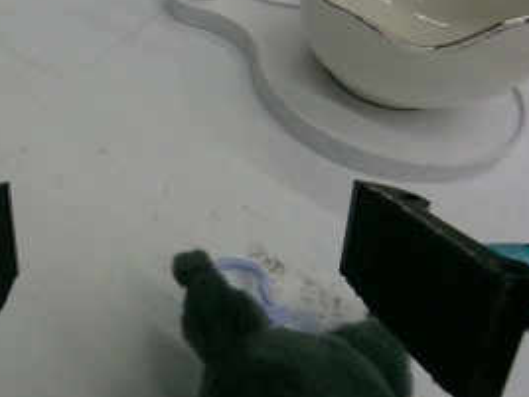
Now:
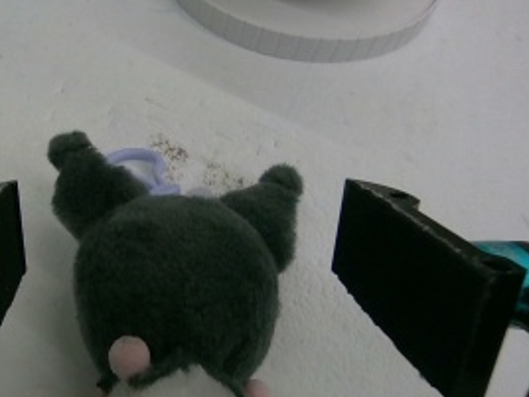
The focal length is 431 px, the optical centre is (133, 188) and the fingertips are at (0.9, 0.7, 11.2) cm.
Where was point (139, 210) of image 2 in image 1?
[279, 350]
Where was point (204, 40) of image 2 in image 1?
[293, 150]
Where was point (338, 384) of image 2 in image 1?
out of view
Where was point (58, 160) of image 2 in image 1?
[185, 279]
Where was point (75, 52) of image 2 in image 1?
[174, 152]
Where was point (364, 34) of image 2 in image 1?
[452, 163]
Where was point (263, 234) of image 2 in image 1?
[386, 377]
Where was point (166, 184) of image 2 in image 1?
[276, 305]
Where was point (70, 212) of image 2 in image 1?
[202, 337]
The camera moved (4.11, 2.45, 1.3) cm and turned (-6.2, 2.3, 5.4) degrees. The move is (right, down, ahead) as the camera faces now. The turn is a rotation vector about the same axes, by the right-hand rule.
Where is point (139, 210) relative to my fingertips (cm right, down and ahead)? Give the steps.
In image 1: (279, 350)
Lens distortion: small
Without the rotation = (279, 350) rotated by (6.2, -2.3, -5.4) degrees = (267, 284)
Disparity in x = 267 − 139 = 128 px
Pixels from centre = 267 − 133 = 134 px
Depth = (focal length × move right − pixels from centre × move ahead) ÷ disparity = (431 × 4.11 − 134 × 1.3) ÷ 128 = (1771.41 − 174.2) ÷ 128 = 1597.21 ÷ 128 = 12.5 cm
Right of the camera = (x − centre x) × depth ÷ focal length = (139 − 133) × 12.5 ÷ 431 = 0.2 cm
Down from the camera = (y − centre y) × depth ÷ focal length = (210 − 188) × 12.5 ÷ 431 = 0.6 cm
Offset = (right, down, depth) − fingertips = (0.2, 0.6, 12.5) − (0.9, 0.7, 11.2) = (-0.7, -0.1, 1.3) cm
Between the fingers? maybe
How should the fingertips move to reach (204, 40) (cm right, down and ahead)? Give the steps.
In image 1: (293, 150)
Lens distortion: small
Without the rotation = (293, 150) rotated by (6.2, -2.3, -5.4) degrees = (270, 89)
Disparity in x = 270 − 204 = 66 px
Pixels from centre = 270 − 133 = 137 px
Depth = (focal length × move right − pixels from centre × move ahead) ÷ disparity = (431 × 4.11 − 137 × 1.3) ÷ 66 = (1771.41 − 178.1) ÷ 66 = 1593.31 ÷ 66 = 24.1 cm
Right of the camera = (x − centre x) × depth ÷ focal length = (204 − 133) × 24.1 ÷ 431 = 4.0 cm
Down from the camera = (y − centre y) × depth ÷ focal length = (40 − 188) × 24.1 ÷ 431 = -8.3 cm
Offset = (right, down, depth) − fingertips = (4.0, -8.3, 24.1) − (0.9, 0.7, 11.2) = (3.1, -9.0, 12.9) cm
Between the fingers? no
